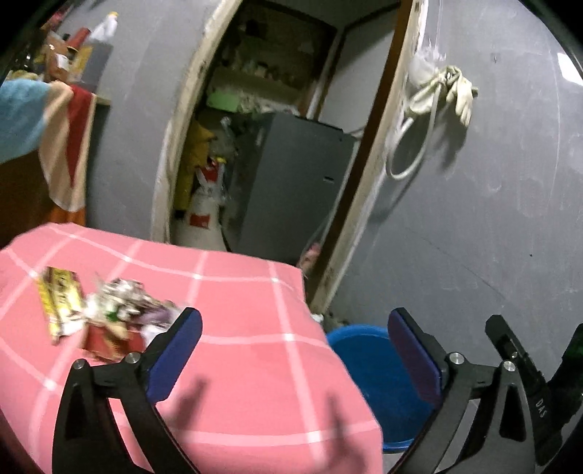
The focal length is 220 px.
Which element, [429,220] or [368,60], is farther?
[368,60]

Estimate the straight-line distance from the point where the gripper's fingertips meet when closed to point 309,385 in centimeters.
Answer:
8.9

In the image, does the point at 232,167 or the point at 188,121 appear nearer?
the point at 188,121

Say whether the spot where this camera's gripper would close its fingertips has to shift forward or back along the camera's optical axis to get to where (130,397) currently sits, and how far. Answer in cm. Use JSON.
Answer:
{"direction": "back", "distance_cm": 8.9}

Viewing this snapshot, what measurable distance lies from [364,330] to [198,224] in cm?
138.7

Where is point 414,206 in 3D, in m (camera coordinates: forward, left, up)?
(0.742, -0.457, 0.147)

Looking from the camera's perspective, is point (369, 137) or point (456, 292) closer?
point (456, 292)

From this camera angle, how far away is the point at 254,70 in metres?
1.41

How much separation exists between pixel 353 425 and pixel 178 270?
26.8 centimetres

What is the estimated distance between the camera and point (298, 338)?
0.683 ft

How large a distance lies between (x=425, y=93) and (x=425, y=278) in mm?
651

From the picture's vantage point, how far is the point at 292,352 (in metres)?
0.19

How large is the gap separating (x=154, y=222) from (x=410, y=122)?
0.88m

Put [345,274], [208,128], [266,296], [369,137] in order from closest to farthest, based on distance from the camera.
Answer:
[266,296] → [369,137] → [345,274] → [208,128]

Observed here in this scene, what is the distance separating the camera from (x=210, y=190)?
1420mm

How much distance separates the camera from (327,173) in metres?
1.13

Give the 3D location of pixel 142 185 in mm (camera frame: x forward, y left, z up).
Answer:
(531, 439, 176)

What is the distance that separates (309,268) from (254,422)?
1103 mm

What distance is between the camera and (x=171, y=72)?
1.321 feet

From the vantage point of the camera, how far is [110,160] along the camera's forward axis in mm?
446

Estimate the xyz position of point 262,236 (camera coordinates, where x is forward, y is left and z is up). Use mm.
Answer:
(1156, 154, 48)

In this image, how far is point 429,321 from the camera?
0.62 meters

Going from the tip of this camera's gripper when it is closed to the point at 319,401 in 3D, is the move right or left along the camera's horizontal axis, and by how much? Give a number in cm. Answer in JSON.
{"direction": "right", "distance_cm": 2.2}

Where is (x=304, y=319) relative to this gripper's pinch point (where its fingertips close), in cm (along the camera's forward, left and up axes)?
(11.6, -1.4, -5.0)

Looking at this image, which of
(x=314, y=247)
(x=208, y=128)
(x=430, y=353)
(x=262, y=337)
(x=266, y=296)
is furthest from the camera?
(x=208, y=128)

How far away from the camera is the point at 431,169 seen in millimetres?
667

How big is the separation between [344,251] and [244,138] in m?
0.93
